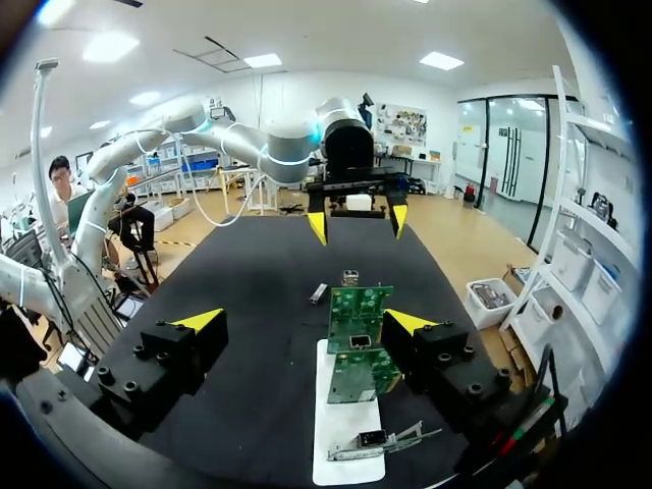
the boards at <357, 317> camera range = 9 inches.
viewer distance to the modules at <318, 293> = 16 inches.
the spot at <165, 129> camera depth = 19 inches.
